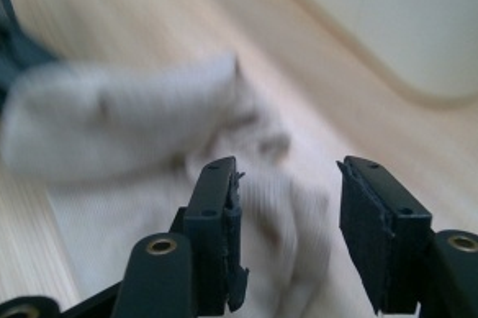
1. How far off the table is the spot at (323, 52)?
0.000 meters
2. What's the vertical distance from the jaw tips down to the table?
0.023 meters
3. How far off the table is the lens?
0.123 meters
